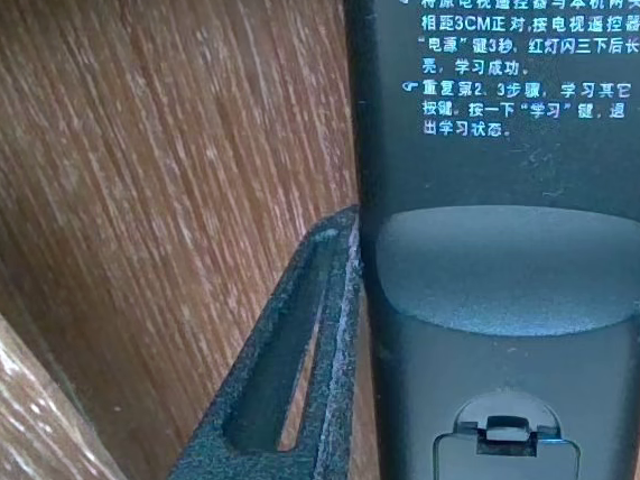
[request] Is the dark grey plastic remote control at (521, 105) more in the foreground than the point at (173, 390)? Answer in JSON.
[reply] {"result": true}
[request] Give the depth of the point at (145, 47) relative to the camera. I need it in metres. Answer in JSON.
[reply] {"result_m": 0.143}
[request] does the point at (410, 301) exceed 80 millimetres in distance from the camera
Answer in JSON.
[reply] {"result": true}
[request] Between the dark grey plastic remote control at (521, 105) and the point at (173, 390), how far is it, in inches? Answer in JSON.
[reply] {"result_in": 5.1}
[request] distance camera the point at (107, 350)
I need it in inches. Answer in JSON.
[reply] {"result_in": 7.3}
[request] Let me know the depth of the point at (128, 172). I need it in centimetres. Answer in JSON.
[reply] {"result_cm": 15.8}
